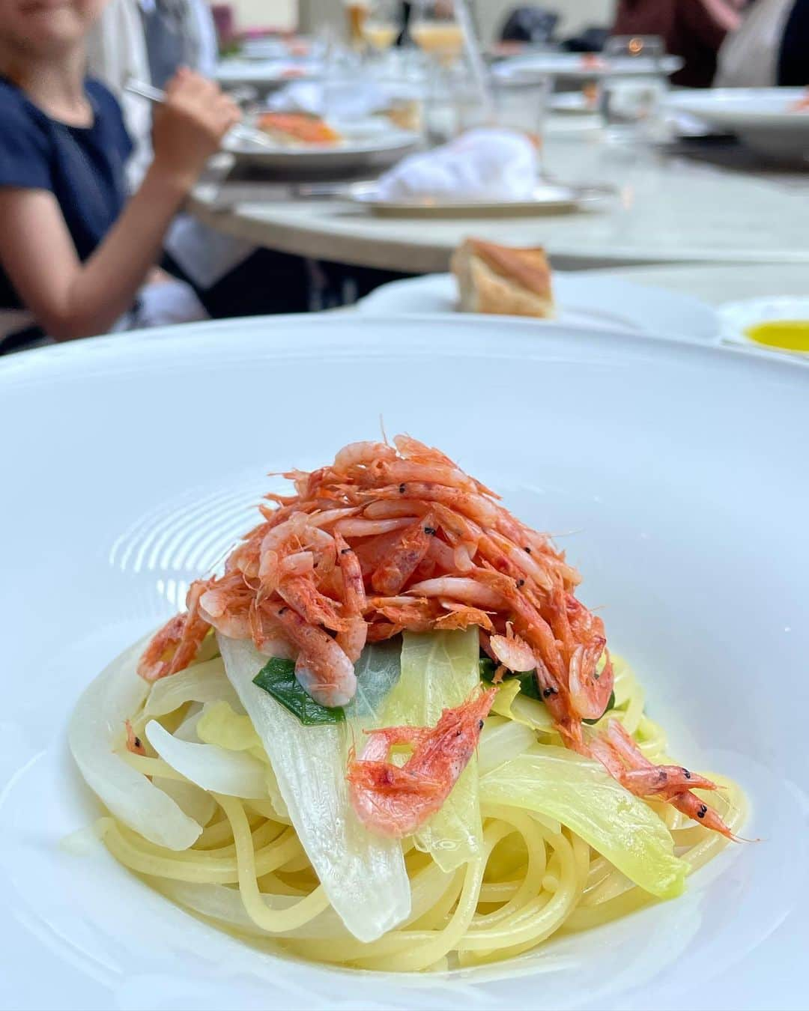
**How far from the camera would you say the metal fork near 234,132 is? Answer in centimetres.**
118.8 cm or so.

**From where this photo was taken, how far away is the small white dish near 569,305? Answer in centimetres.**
Maybe 73.9 cm.

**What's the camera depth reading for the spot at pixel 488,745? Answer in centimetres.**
About 45.1 cm from the camera.

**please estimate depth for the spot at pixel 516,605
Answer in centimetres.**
Depth: 47.2 cm.

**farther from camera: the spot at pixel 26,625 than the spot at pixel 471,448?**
no

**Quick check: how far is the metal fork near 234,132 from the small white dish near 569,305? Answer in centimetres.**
Estimated: 54.3 cm.

